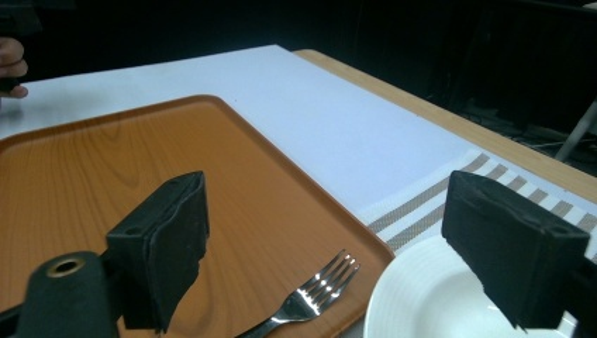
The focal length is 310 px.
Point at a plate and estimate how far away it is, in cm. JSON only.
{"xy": [430, 302], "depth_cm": 19.8}
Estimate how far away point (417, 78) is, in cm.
157.1
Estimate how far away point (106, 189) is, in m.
0.300
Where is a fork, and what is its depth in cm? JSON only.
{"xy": [311, 299], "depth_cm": 21.9}
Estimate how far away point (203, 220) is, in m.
0.086
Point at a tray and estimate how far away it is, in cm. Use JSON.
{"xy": [83, 168], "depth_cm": 32.3}
